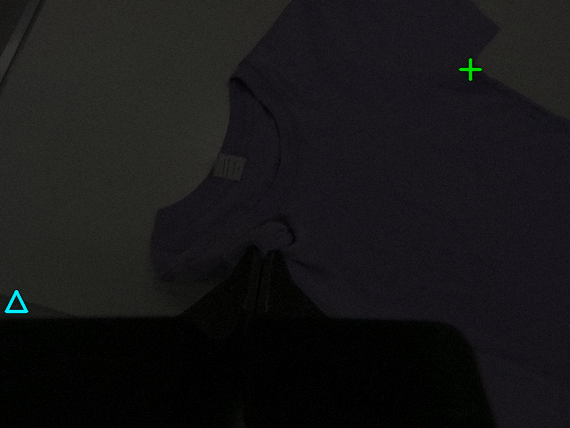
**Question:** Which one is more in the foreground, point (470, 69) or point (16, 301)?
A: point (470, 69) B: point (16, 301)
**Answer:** B

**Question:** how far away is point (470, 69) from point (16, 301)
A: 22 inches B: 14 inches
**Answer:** A

